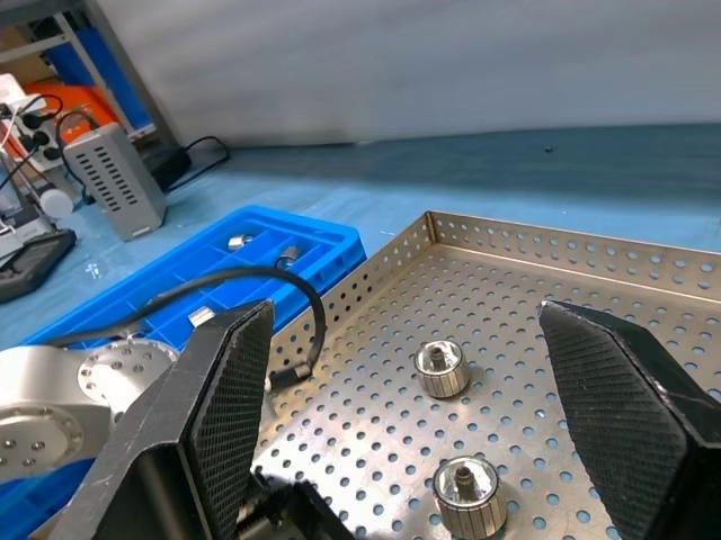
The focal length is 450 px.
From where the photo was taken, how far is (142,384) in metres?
0.225

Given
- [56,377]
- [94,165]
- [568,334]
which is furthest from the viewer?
[94,165]

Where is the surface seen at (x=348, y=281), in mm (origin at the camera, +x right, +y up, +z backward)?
(-6, -8, -387)

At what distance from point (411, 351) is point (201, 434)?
0.284 metres

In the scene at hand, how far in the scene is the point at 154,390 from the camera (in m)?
0.067

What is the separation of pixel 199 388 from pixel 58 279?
0.822 m

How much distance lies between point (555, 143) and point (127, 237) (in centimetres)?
70.8

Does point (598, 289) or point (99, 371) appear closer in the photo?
point (99, 371)

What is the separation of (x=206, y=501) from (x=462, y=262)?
0.365 metres

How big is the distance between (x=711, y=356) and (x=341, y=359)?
23.9 cm

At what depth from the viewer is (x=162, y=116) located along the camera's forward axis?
1.231 m

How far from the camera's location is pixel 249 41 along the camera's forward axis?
2.728 ft

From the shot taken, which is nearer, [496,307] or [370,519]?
[370,519]

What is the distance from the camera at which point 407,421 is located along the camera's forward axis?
0.287 m

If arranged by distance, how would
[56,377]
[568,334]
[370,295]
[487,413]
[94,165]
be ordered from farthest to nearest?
1. [94,165]
2. [370,295]
3. [487,413]
4. [56,377]
5. [568,334]

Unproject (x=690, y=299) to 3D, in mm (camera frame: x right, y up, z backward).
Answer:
(220, -17, -288)

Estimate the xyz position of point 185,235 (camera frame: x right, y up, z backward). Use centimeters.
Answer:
(-27.8, 6.1, -72.0)

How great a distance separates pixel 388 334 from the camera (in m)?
0.361

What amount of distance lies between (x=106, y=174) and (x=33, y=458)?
0.639m

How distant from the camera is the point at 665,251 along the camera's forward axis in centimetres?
30.6

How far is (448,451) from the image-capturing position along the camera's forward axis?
0.852 ft

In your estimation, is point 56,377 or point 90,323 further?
point 90,323

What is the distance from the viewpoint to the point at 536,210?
1.405ft
